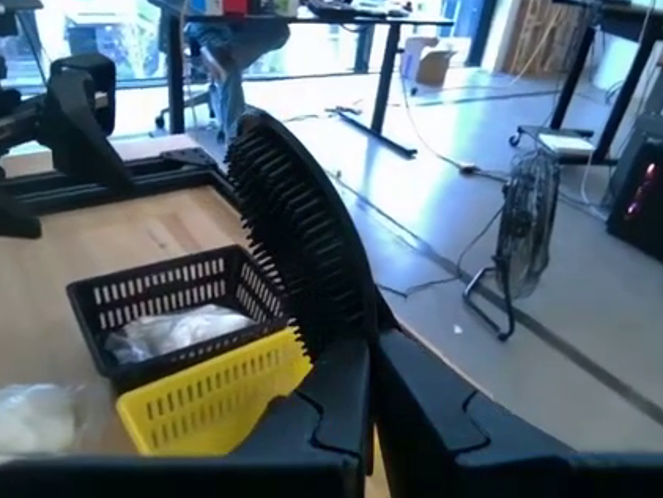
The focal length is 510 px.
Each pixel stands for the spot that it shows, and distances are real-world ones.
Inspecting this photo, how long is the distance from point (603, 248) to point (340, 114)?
6.443 feet

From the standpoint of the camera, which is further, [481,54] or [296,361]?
[481,54]

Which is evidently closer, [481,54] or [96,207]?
[96,207]

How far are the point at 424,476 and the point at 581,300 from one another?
2.257 meters

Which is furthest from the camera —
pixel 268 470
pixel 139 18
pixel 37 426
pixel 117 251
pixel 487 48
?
pixel 487 48

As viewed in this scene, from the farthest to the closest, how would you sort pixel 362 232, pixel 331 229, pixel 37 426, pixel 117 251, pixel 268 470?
pixel 362 232 → pixel 117 251 → pixel 37 426 → pixel 331 229 → pixel 268 470

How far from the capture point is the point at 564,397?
159.9cm

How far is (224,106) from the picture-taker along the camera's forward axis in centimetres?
270.8

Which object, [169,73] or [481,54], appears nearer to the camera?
[169,73]

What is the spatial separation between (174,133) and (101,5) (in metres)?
1.182

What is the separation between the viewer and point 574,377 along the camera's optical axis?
1.690 m

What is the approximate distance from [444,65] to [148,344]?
466.7 cm

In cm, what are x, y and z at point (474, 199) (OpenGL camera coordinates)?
(77.7, 26.8, -277.5)

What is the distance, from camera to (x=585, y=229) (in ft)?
8.665

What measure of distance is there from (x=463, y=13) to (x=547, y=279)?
370.4cm

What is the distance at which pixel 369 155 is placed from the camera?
10.273 feet

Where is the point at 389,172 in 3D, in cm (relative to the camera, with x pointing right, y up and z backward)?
(33.7, 44.1, -295.9)

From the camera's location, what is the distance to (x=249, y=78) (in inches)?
155.45

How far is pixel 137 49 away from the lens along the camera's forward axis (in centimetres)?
327.8

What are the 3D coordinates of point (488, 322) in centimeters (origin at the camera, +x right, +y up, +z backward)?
(57.6, -26.8, -186.4)

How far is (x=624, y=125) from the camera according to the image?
3.218 metres

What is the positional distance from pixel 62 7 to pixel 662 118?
11.189 ft

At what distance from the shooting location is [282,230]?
11.7cm
